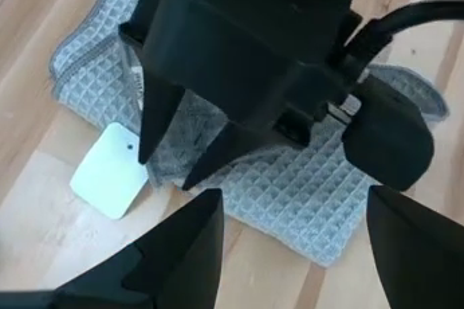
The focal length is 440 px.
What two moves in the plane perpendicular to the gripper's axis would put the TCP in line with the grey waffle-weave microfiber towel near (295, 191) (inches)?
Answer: Right 0.5 inches and down 2.4 inches
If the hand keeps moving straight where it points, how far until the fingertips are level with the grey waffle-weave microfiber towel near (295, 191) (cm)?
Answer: 12.2 centimeters
